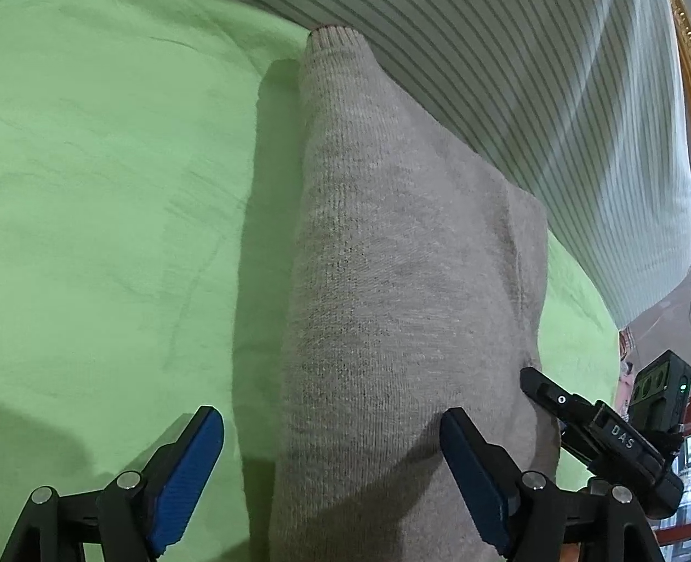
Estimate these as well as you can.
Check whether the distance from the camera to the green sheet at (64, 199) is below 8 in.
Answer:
Yep
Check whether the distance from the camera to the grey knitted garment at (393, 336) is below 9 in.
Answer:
Yep
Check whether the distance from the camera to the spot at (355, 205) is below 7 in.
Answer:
Yep
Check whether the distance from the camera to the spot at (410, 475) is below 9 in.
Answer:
Yep
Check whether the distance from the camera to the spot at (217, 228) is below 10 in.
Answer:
Yep
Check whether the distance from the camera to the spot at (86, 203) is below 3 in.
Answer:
Nope
